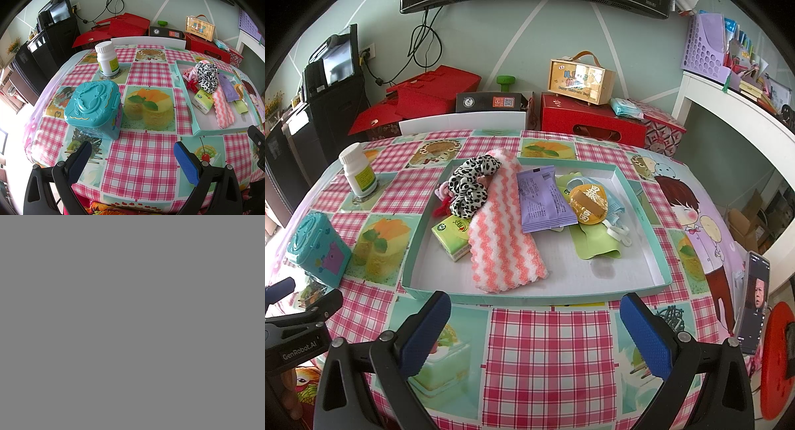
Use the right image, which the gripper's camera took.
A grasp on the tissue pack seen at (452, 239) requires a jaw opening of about 0.037 m.
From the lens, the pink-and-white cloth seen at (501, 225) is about 0.214 m away.
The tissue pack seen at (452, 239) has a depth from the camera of 0.212 m.
